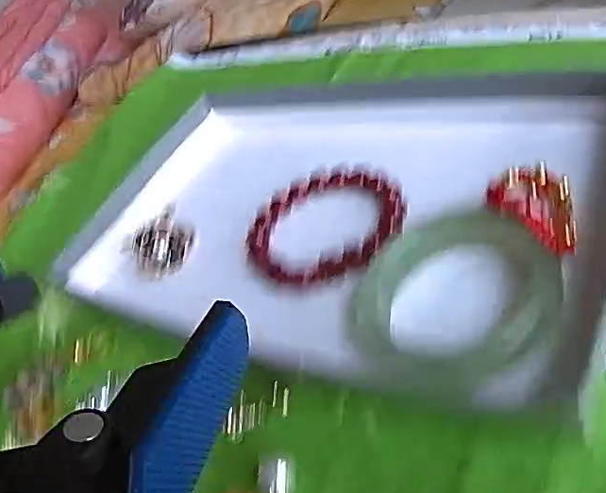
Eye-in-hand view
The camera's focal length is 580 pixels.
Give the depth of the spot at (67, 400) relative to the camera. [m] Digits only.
0.285
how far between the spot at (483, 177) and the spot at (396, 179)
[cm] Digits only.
4.6
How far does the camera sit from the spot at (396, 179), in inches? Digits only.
11.3
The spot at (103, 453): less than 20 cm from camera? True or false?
true
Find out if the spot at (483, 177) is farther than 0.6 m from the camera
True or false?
false
